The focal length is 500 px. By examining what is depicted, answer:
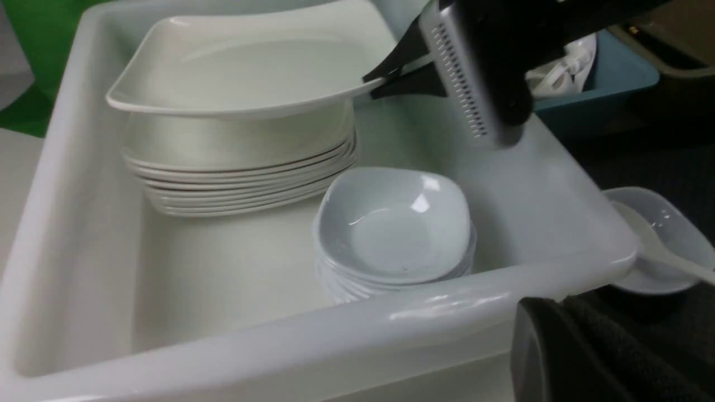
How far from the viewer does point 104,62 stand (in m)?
0.541

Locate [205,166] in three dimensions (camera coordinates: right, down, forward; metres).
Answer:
(-0.148, -0.040, 0.485)

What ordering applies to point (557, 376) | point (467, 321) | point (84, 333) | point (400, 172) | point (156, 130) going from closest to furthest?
point (557, 376) → point (467, 321) → point (84, 333) → point (400, 172) → point (156, 130)

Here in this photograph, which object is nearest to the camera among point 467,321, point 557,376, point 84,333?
point 557,376

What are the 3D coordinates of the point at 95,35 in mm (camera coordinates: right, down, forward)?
(-282, -184, 543)

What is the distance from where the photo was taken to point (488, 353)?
0.417 meters

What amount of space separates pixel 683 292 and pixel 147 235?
1.752 ft

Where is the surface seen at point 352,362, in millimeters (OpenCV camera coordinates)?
(-4, 89, 288)

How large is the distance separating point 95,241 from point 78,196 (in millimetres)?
40

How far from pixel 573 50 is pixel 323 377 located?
54.4 centimetres

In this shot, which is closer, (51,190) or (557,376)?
(557,376)

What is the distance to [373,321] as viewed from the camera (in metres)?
0.288

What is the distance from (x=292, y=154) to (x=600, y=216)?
277mm

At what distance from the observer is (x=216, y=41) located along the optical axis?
1.666 feet

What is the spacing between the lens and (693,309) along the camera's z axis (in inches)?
18.27

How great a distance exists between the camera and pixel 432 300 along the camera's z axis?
299 millimetres

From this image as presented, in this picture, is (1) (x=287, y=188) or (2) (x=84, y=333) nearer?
(2) (x=84, y=333)

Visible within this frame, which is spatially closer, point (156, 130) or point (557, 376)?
point (557, 376)

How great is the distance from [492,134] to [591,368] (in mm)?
192

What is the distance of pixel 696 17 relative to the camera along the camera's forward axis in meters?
0.768

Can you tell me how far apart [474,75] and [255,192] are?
0.996 ft

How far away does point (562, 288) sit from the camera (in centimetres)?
31.6

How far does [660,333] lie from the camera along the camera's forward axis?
0.447m
